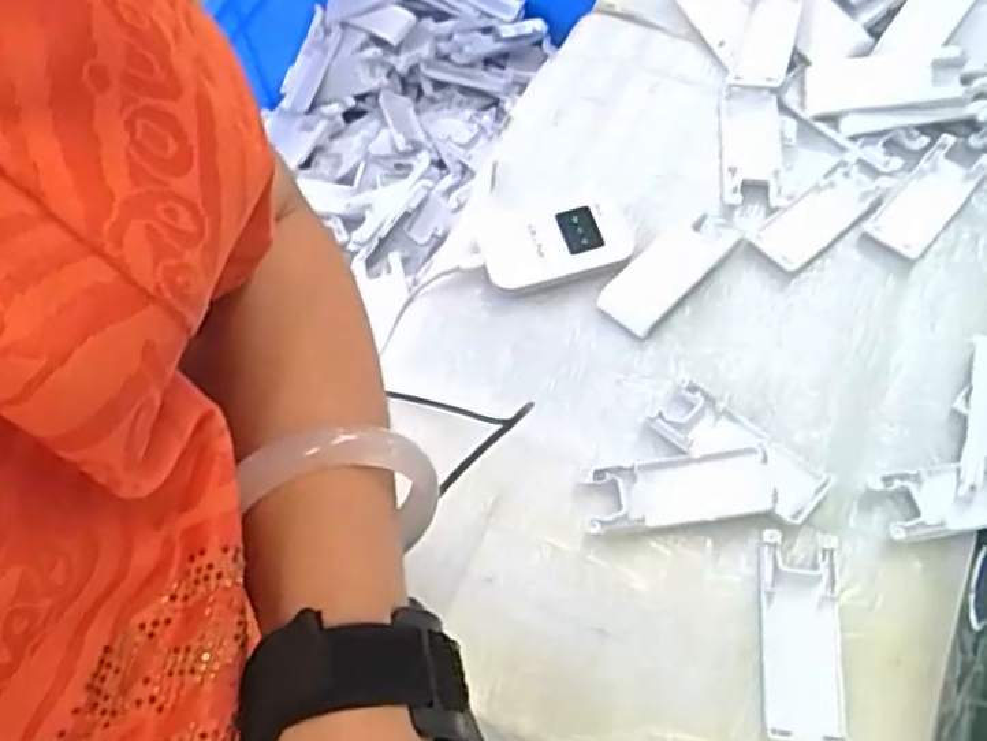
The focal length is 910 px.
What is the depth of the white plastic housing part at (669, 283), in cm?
59.3
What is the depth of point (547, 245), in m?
0.600
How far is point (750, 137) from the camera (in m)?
0.638
